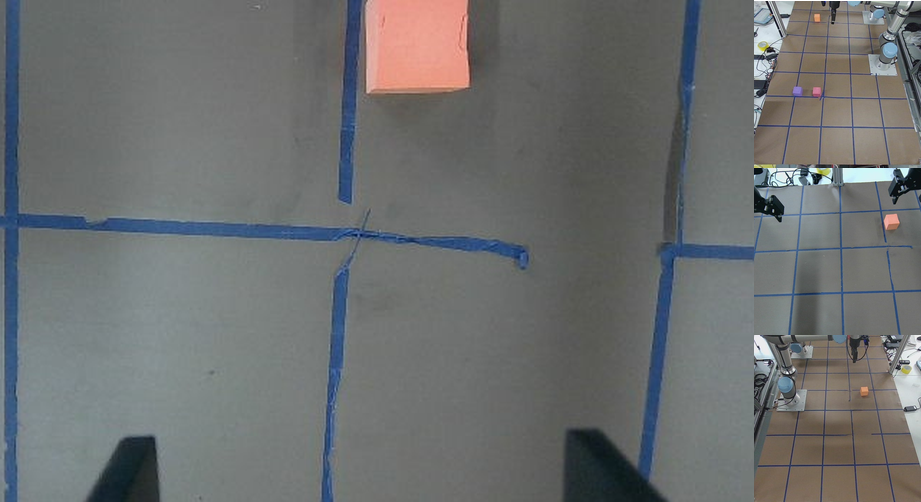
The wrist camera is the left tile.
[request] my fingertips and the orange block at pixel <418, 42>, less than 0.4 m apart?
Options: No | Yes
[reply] Yes
